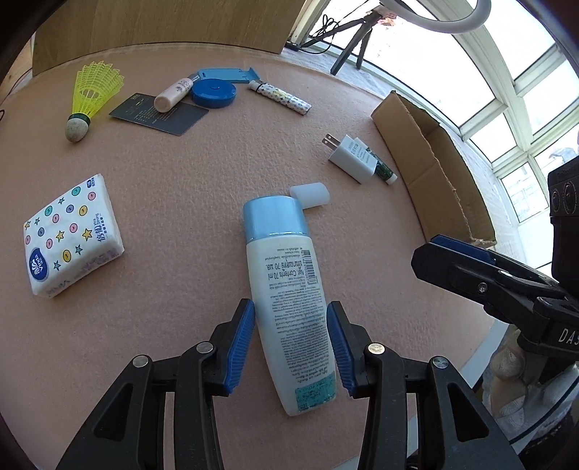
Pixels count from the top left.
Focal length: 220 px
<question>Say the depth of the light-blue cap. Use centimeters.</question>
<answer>13.8 cm</answer>
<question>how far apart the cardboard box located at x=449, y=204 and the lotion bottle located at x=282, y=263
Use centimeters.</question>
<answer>21.2 cm</answer>
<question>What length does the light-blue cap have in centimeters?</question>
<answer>4.0 cm</answer>
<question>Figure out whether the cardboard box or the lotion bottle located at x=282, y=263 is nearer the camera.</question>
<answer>the lotion bottle</answer>
